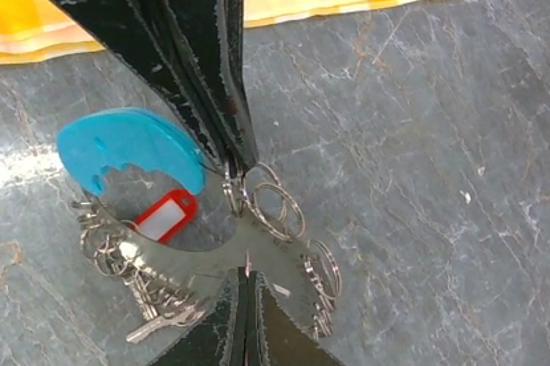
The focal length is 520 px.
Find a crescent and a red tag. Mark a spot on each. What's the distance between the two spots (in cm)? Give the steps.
Crescent: pixel (131, 151), depth ≈ 19.4 cm
Red tag: pixel (165, 215), depth ≈ 32.4 cm
Gap across the image ≈ 2.7 cm
Depth gap = 32.4 − 19.4 = 13.0 cm
Total distance = √(gap across the image² + depth gap²) = √(2.7² + 13.0²) = 13.3 cm
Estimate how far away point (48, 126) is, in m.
0.316
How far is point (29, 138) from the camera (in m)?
0.312
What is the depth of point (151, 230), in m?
0.321
